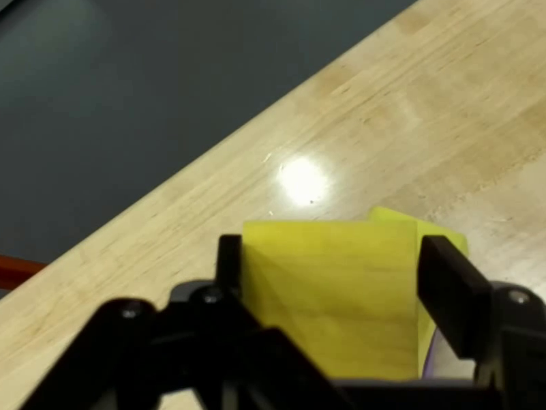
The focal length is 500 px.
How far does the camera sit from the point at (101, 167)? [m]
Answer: 1.806
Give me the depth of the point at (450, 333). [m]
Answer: 0.145
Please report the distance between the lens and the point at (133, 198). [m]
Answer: 1.703
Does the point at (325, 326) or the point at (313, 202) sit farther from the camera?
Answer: point at (313, 202)
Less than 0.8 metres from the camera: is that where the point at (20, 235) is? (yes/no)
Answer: no
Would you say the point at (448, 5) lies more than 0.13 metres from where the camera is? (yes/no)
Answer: yes
